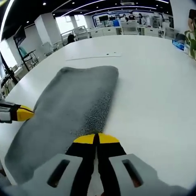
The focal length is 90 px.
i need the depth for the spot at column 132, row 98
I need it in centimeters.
16 centimeters

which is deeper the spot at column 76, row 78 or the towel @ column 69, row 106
The spot at column 76, row 78

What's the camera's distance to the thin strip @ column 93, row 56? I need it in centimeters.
35 centimeters

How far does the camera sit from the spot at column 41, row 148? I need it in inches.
4 inches

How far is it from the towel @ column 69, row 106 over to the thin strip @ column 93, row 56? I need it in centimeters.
28 centimeters

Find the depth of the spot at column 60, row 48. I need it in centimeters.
79 centimeters

